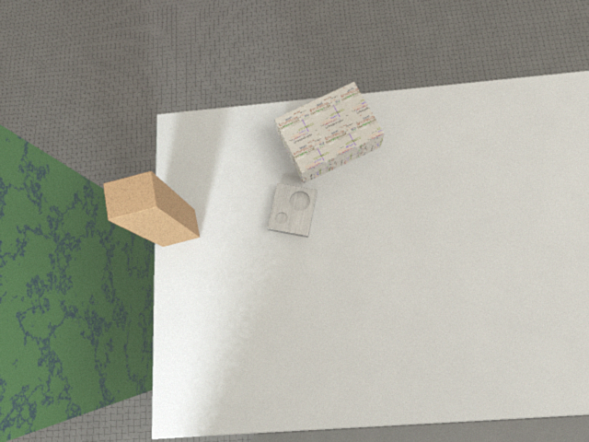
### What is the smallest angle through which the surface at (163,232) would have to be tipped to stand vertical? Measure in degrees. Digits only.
0

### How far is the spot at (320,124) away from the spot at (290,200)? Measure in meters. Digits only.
0.126

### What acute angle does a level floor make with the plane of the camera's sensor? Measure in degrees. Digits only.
15

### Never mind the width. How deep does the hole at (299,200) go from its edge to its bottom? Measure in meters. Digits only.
0.007

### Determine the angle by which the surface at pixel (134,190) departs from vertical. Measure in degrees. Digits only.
90

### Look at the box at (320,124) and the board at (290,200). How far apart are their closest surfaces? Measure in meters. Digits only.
0.010

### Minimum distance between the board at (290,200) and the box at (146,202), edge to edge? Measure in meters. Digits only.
0.110

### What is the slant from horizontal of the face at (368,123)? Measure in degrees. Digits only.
0

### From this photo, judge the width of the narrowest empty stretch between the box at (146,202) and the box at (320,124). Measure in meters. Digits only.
0.176

